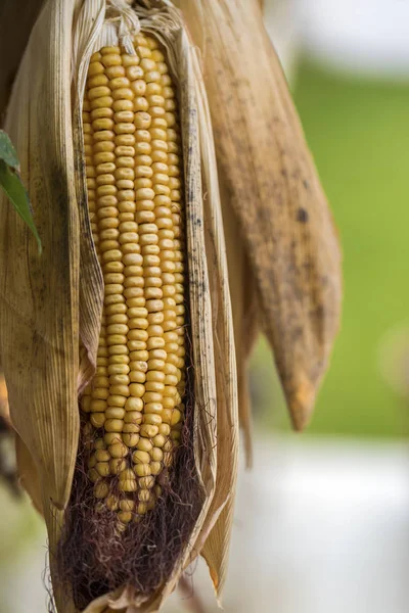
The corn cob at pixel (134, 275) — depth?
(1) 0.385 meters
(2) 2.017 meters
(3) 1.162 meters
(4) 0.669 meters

1

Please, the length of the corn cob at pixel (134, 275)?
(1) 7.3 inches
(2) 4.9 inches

1

